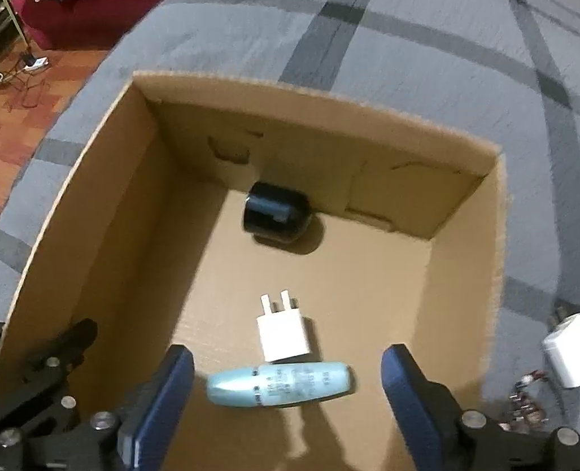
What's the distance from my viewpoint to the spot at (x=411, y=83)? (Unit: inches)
12.7 inches

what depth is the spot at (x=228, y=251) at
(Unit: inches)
9.9 inches

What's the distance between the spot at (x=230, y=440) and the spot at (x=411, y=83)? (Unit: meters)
0.361 meters

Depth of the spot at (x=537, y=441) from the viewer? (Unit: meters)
0.064 meters

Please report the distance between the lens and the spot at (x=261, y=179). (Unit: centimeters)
24.8 centimeters

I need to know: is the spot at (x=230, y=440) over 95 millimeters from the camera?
yep

